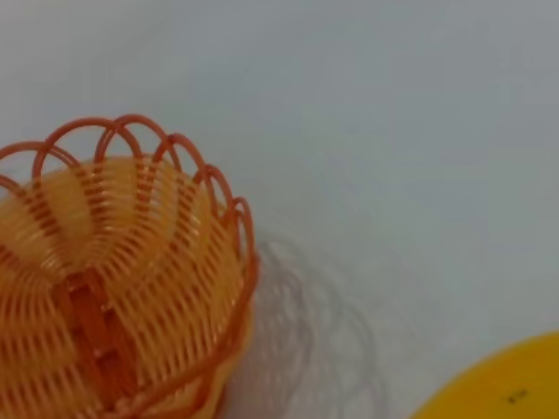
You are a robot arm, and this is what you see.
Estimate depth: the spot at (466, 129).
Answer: ~35.6 centimeters
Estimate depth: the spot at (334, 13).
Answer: ~48.3 centimeters
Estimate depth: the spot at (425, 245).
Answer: ~30.4 centimeters
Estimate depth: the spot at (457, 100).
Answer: ~37.5 centimeters
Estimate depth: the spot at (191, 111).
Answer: ~43.6 centimeters
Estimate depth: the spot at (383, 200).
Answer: ~33.1 centimeters
